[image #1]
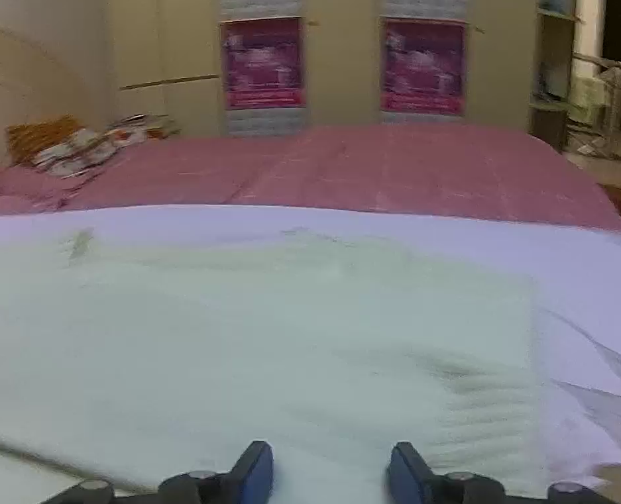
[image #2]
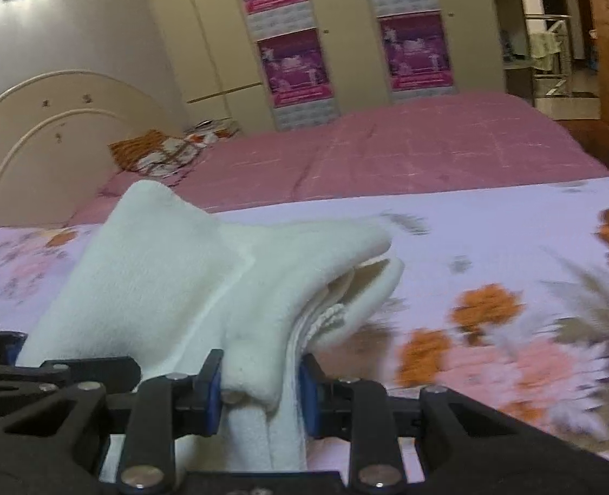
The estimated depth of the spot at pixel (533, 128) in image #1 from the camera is 245.3 centimetres.
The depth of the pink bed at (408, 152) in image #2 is 126.1 centimetres.
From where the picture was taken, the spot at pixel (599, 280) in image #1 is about 26.2 centimetres away.
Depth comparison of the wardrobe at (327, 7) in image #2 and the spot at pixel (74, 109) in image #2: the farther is the wardrobe at (327, 7) in image #2.
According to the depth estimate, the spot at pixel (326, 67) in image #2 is 227.6 centimetres from the camera.
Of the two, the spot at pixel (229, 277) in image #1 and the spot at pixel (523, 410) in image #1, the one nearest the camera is the spot at pixel (523, 410) in image #1.
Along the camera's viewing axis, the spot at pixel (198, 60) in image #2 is 233.2 centimetres out.
